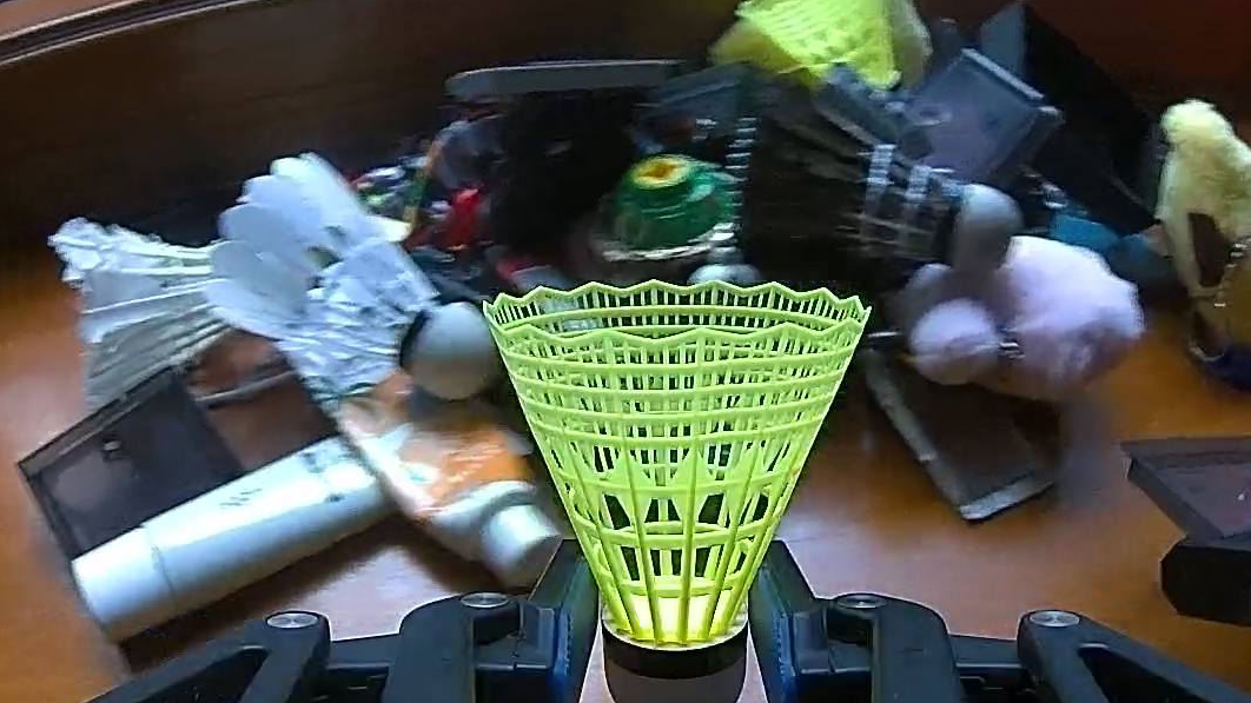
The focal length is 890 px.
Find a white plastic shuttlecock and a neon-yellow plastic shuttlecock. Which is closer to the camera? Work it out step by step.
White plastic shuttlecock: pixel (144, 318), depth ≈ 21.7 cm
Neon-yellow plastic shuttlecock: pixel (674, 409), depth ≈ 13.1 cm
Depths: 13.1 < 21.7
Closer to the camera: neon-yellow plastic shuttlecock
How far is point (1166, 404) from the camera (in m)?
0.28
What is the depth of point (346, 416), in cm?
23.3
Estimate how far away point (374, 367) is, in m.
0.24
